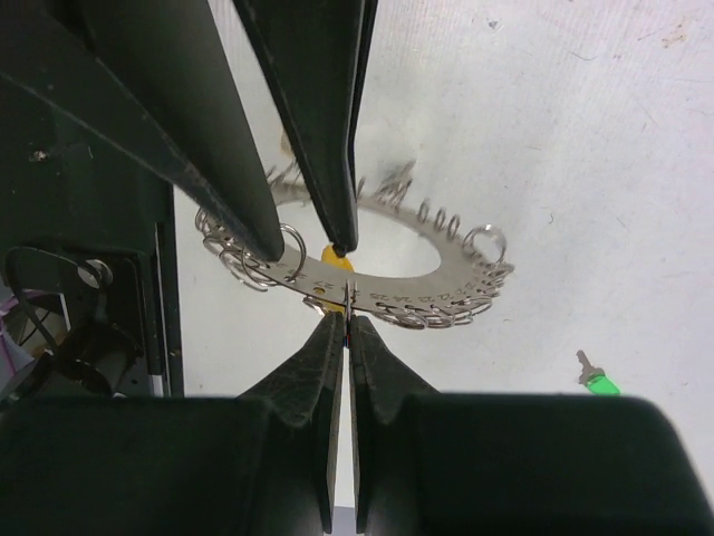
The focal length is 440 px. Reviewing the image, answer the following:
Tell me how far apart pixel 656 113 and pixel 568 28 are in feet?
0.321

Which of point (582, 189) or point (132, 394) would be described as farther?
point (132, 394)

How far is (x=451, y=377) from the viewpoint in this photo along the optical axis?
462 millimetres

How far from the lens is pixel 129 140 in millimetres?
77

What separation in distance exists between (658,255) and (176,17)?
17.09 inches

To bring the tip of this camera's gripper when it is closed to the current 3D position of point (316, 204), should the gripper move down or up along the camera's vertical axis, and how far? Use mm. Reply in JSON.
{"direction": "up", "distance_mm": 33}

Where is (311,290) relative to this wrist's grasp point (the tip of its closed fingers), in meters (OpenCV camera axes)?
(-0.012, -0.010, 0.007)

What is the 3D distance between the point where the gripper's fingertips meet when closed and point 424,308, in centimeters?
3.0

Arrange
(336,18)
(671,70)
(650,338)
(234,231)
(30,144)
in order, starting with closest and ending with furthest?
(336,18), (234,231), (671,70), (30,144), (650,338)

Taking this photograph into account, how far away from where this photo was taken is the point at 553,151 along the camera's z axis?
341 millimetres

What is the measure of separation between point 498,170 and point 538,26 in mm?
102

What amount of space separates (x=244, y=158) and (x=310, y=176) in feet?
0.082

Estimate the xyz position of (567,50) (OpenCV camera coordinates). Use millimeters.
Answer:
(150, -152, 306)

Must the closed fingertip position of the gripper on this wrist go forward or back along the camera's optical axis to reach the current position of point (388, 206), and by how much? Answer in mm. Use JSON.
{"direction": "forward", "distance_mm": 215}

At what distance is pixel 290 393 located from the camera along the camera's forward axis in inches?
3.08

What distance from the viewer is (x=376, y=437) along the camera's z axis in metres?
0.044

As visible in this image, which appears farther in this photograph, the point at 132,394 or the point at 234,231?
the point at 132,394

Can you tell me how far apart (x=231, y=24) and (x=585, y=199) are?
0.303 meters

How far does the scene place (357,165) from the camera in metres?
0.347

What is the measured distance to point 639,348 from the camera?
443mm

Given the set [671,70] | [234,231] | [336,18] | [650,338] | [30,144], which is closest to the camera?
[336,18]

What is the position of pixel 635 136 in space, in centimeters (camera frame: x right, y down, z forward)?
(21.7, -10.0, 33.5)

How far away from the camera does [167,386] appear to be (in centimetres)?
47.1

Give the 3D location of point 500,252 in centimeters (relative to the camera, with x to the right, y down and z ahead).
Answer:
(12.8, -1.2, 38.6)

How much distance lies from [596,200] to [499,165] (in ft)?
0.297

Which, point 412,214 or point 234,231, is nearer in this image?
point 234,231

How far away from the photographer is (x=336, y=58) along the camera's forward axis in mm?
69
